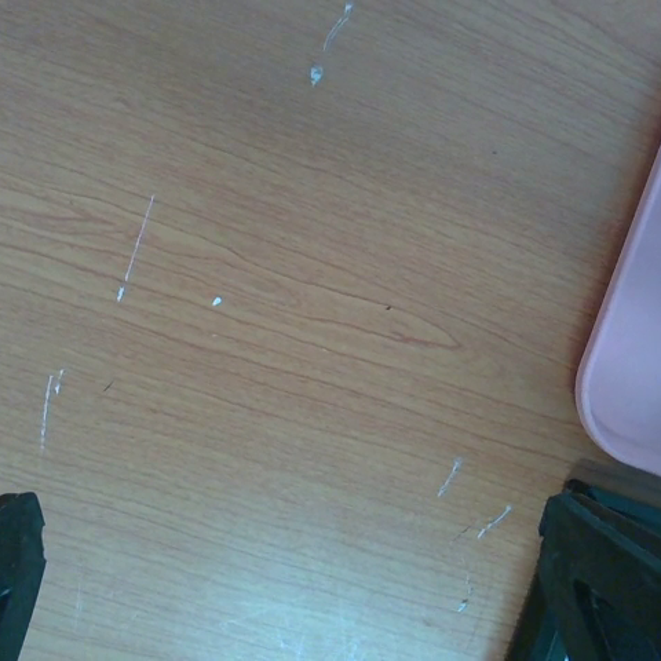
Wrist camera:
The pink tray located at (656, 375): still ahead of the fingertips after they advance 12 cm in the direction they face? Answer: yep
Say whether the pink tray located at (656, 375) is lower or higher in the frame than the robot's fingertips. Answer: The pink tray located at (656, 375) is higher in the frame.
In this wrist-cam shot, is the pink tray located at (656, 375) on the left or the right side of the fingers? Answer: The answer is right.
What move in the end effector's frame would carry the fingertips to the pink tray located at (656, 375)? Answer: It's 17.0 cm to the right, 5.1 cm down and 14.6 cm forward.
